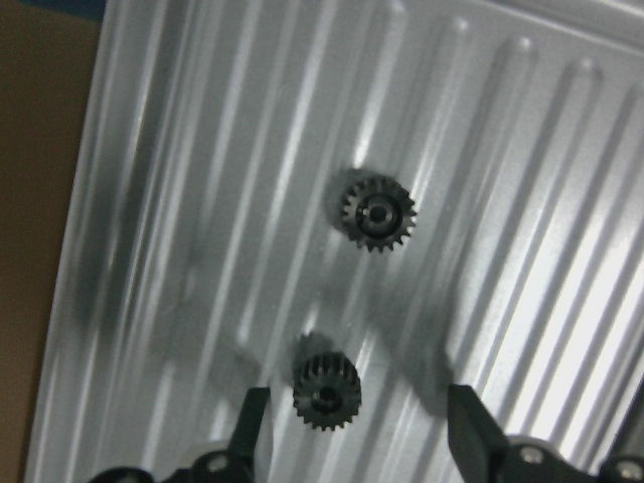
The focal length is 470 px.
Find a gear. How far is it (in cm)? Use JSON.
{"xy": [327, 394], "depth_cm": 14.3}
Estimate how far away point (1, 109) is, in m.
0.137
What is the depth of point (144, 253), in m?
0.142
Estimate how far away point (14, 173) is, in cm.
14.1
